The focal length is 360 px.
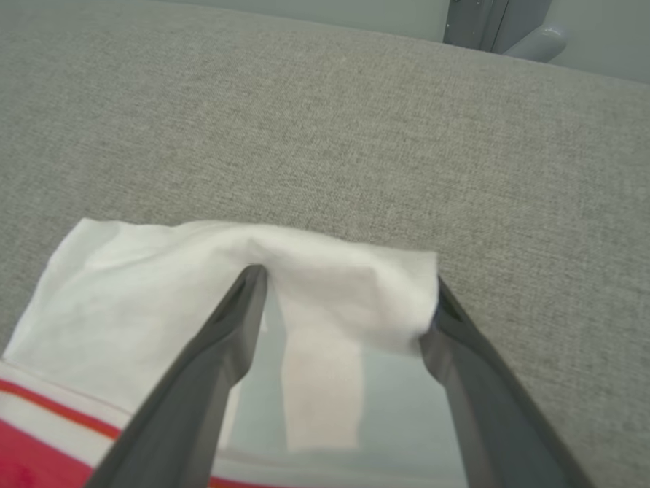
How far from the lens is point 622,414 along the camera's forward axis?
0.10m

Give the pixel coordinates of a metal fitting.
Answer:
[484,13]

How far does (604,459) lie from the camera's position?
0.311 ft

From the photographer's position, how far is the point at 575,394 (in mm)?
102

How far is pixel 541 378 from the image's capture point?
0.10 meters

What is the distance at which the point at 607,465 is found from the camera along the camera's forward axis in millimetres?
94
